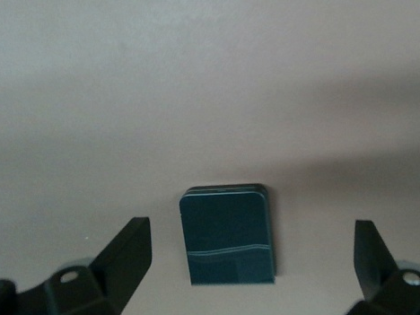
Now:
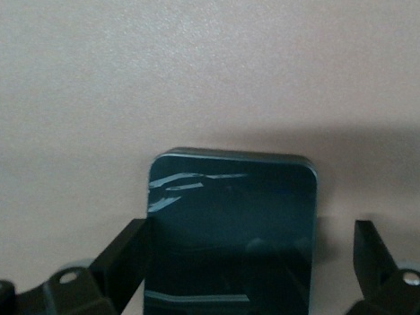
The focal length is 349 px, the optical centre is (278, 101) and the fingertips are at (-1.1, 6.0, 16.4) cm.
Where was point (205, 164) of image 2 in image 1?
[221, 199]
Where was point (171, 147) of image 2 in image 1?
[190, 187]
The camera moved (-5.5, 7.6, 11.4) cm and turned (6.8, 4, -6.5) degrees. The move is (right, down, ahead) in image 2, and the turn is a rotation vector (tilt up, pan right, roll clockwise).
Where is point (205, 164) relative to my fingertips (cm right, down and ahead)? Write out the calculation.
Match in image 1: (221, 199)
Lens distortion: small
Corrected for the turn = (221, 199) rotated by (-6.8, -4, 6.5) degrees = (179, 238)
Parallax in y = 238 − 164 = 74 px
Pixels from centre = 238 − 101 = 137 px
Depth = (focal length × move down − pixels from centre × move ahead) ÷ parallax = (349 × 7.6 − 137 × 11.4) ÷ 74 = (2652.4 − 1561.8) ÷ 74 = 1090.6 ÷ 74 = 14.7 cm
Right of the camera = (x − centre x) × depth ÷ focal length = (205 − 278) × 14.7 ÷ 349 = -3.1 cm
Down from the camera = (y − centre y) × depth ÷ focal length = (164 − 101) × 14.7 ÷ 349 = 2.7 cm
From the fingertips = (right, down, depth) − fingertips = (-3.1, 2.7, 14.7) − (-1.1, 6.0, 16.4) = (-2.0, -3.3, -1.7) cm
If I closed now, would that point be between the fingertips? no
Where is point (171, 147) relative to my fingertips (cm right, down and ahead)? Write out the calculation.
Match in image 1: (190, 187)
Lens distortion: small
Corrected for the turn = (190, 187) rotated by (-6.8, -4, 6.5) degrees = (148, 222)
Parallax in y = 222 − 147 = 75 px
Pixels from centre = 222 − 101 = 121 px
Depth = (focal length × move down − pixels from centre × move ahead) ÷ parallax = (349 × 7.6 − 121 × 11.4) ÷ 75 = (2652.4 − 1379.4) ÷ 75 = 1273 ÷ 75 = 17.0 cm
Right of the camera = (x − centre x) × depth ÷ focal length = (171 − 278) × 17.0 ÷ 349 = -5.2 cm
Down from the camera = (y − centre y) × depth ÷ focal length = (147 − 101) × 17.0 ÷ 349 = 2.2 cm
From the fingertips = (right, down, depth) − fingertips = (-5.2, 2.2, 17.0) − (-1.1, 6.0, 16.4) = (-4.1, -3.8, 0.6) cm
If I closed now, would that point be between the fingertips? no
